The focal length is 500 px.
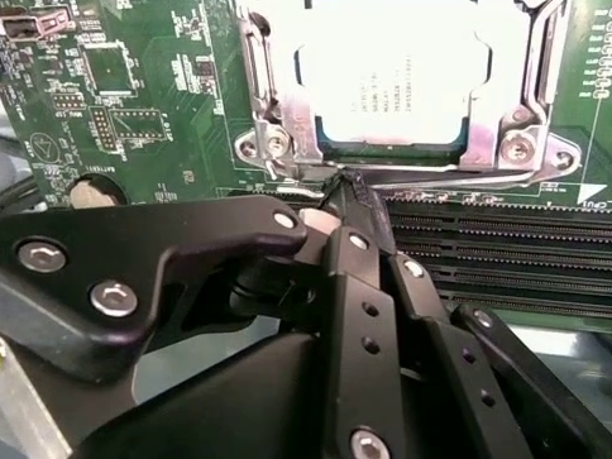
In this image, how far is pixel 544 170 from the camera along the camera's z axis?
0.141m

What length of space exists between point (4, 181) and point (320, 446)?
225 millimetres

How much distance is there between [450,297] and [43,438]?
0.136m

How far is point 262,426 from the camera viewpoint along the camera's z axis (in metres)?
0.070

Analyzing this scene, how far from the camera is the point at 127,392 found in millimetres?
72

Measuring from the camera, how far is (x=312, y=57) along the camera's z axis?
0.449 feet

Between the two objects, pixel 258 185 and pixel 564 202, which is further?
pixel 258 185

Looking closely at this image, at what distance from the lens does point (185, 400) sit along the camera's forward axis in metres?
0.069

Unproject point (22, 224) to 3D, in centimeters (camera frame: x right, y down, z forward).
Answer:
(-4.4, -0.1, 7.8)

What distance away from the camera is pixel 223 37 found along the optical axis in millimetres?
149

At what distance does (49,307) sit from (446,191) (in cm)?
11.8

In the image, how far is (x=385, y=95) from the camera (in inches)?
5.35

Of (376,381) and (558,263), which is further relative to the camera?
(558,263)

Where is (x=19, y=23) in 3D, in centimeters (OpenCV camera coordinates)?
(-8.5, -6.1, 15.1)

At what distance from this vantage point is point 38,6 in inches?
6.31

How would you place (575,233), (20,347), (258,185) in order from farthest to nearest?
1. (258,185)
2. (575,233)
3. (20,347)

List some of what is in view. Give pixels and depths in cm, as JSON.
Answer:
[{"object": "green motherboard", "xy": [130, 92], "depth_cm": 16.9}]

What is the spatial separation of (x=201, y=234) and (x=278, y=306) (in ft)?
0.093
